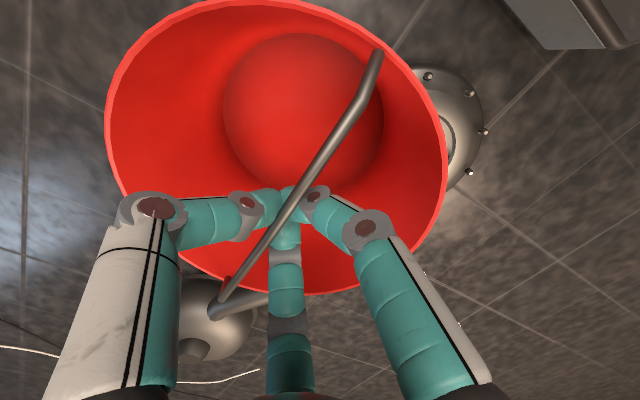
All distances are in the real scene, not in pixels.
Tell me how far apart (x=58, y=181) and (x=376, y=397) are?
5.737ft

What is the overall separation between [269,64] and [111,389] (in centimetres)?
24.4

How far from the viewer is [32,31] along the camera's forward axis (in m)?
0.446

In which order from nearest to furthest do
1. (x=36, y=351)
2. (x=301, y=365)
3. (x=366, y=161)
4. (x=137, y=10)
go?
(x=301, y=365), (x=366, y=161), (x=137, y=10), (x=36, y=351)

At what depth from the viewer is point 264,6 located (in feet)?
0.309

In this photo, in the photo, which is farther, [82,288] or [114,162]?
[82,288]

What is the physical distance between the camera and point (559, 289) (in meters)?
0.896

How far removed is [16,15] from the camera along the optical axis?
433 millimetres

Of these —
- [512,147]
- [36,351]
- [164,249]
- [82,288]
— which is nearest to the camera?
[164,249]

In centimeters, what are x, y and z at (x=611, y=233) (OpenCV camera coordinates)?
(93.3, 10.7, 75.3)

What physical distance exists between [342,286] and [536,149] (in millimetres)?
693

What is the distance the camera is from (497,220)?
2.340ft

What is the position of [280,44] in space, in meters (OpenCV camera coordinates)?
(-0.036, -0.141, 0.213)

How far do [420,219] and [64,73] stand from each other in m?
0.728

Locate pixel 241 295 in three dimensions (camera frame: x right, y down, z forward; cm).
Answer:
(-23.1, 28.1, 69.2)

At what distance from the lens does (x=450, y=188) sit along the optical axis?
622 millimetres

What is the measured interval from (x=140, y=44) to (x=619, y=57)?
0.841 m

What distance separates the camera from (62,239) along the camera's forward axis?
70.7cm

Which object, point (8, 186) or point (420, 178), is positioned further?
point (8, 186)

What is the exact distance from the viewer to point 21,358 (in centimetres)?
105.1

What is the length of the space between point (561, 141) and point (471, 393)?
2.668 ft

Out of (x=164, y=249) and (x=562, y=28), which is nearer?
(x=164, y=249)

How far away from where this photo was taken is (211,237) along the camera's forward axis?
0.084 meters
